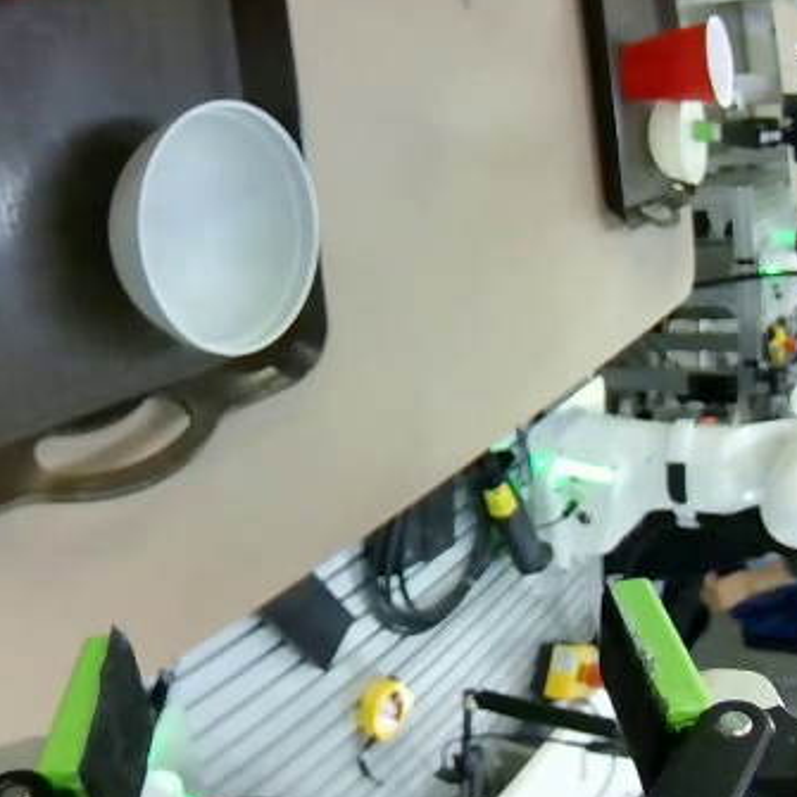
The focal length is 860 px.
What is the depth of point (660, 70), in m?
0.89
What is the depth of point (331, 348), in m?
0.56
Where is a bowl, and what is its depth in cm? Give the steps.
Position in the image: (212, 203)
Opposite edges: (214, 101), (214, 353)
Size in pixels = 353 - 101 = 252 px
Actual size ≈ 11.6 cm
Depth = focal length × actual size / size in pixels = 860 × 11.6 / 252 = 39.6 cm
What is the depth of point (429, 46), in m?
0.64
